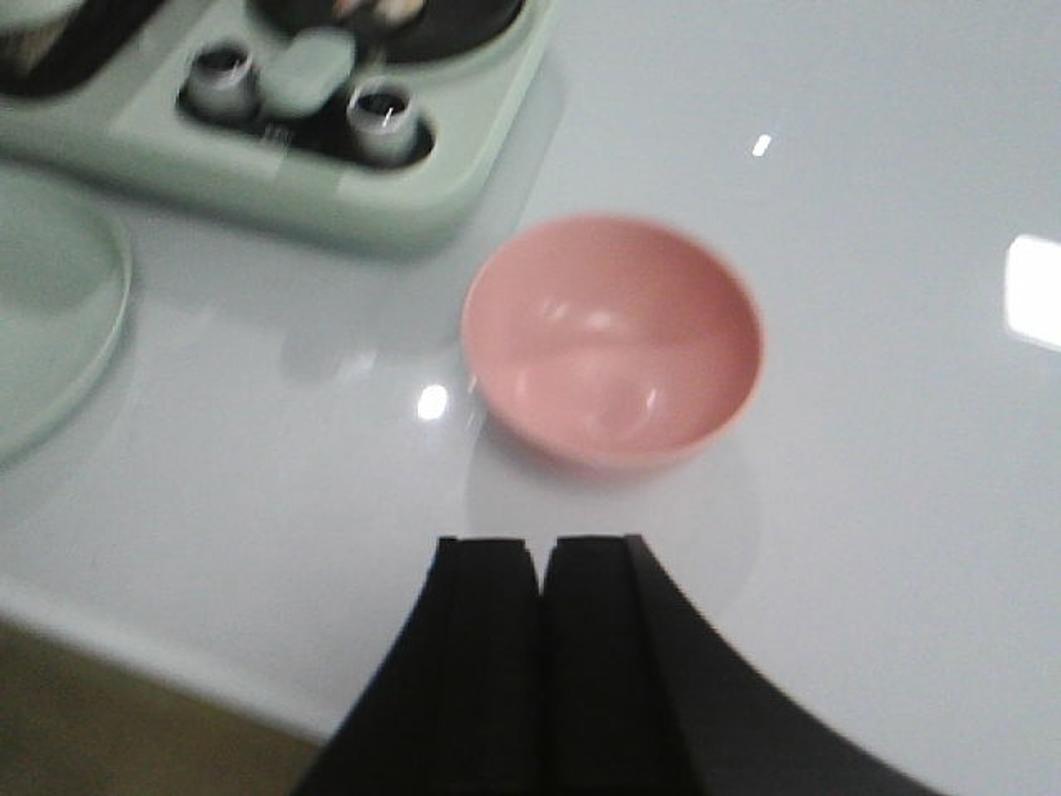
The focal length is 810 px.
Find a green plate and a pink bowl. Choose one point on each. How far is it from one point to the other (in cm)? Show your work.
Green plate: pixel (63, 249), depth: about 43.3 cm
Pink bowl: pixel (614, 339), depth: about 40.8 cm
Gap across the image: about 29.1 cm
Depth gap = 43.3 - 40.8 = 2.5 cm
Distance = sqrt(gap across the image^2 + depth gap^2) = sqrt(29.1^2 + 2.5^2) = 29.2 cm
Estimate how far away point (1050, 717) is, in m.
0.331
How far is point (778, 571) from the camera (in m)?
0.362
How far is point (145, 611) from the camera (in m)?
0.335
